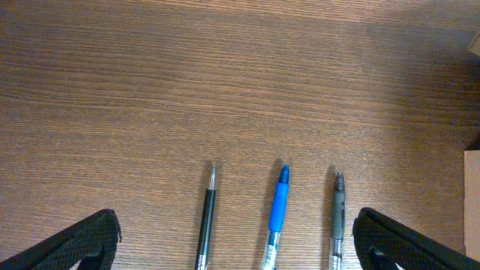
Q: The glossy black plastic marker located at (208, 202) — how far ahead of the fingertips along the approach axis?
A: roughly 3.7 inches
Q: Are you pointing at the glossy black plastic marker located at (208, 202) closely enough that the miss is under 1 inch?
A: no
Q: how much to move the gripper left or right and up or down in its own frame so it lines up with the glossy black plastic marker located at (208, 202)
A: 1.1 inches left, then 2.9 inches down
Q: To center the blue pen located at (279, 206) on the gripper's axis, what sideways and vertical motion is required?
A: 1.3 inches right, then 2.9 inches down
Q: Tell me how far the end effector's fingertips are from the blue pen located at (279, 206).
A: roughly 4.8 inches
